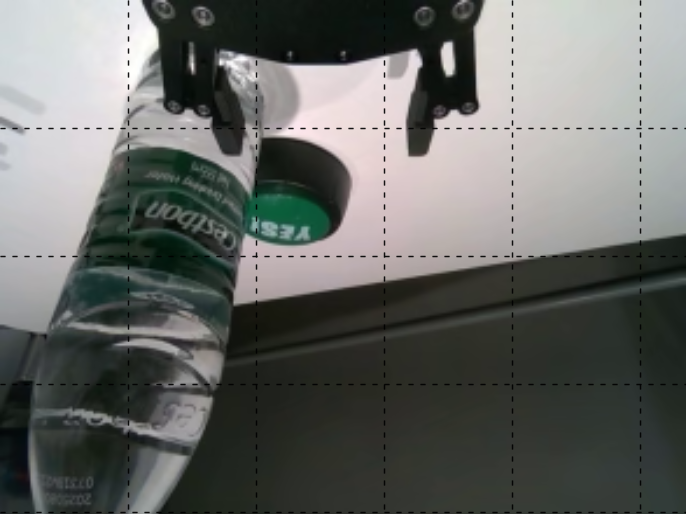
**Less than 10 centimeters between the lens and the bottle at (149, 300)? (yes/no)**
No

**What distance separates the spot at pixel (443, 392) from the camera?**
61.9 centimeters

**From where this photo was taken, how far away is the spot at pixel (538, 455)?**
51.1 centimeters

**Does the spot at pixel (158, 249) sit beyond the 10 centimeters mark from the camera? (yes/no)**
Yes

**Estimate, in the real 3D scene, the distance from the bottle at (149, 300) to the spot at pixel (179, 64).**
7.4 centimeters

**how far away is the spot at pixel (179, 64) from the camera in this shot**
12.0 centimeters

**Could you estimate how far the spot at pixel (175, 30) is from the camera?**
9.7 centimeters

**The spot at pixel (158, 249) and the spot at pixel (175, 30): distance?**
7.3 centimeters

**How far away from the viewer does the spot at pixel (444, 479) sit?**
56.4 centimeters

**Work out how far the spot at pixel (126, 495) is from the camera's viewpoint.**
12.2 centimeters

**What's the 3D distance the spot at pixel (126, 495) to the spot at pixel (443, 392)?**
55.4 centimeters

